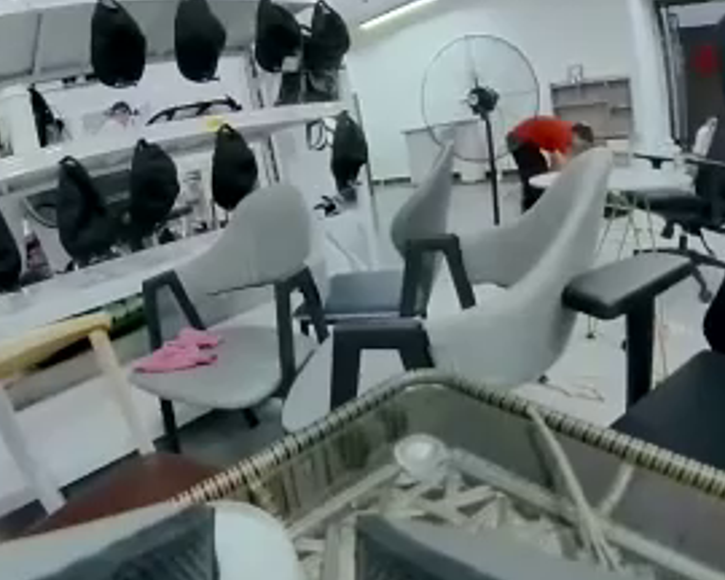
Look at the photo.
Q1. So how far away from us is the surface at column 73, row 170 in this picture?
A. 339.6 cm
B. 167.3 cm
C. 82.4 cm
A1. C.

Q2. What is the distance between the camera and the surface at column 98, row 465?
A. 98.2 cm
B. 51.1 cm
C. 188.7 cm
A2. A.

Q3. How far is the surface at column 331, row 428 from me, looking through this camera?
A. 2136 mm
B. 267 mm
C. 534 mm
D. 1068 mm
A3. B.

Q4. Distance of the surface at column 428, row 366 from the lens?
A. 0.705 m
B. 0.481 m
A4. B.

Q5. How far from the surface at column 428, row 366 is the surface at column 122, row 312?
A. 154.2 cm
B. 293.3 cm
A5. A.

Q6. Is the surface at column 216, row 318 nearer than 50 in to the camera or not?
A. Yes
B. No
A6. B.

